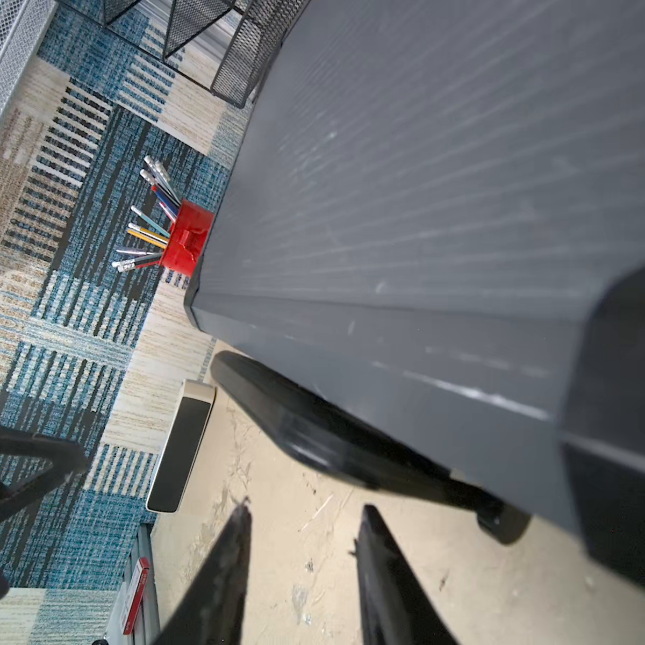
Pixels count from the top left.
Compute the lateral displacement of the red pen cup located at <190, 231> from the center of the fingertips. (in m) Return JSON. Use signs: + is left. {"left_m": 0.147}
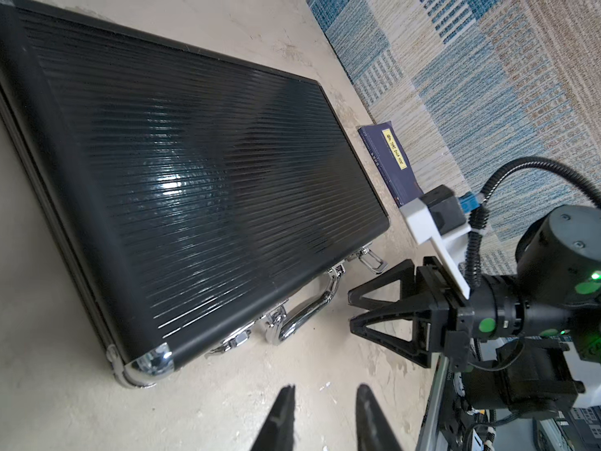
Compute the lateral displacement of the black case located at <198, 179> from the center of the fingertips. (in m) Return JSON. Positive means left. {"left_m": 0.086}
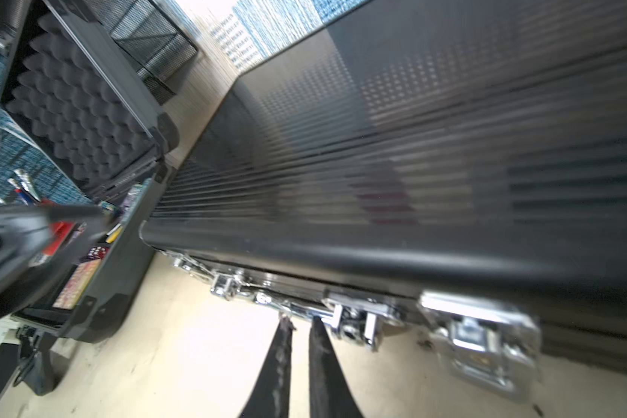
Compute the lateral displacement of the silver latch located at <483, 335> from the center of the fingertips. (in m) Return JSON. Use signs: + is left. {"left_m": -0.055}
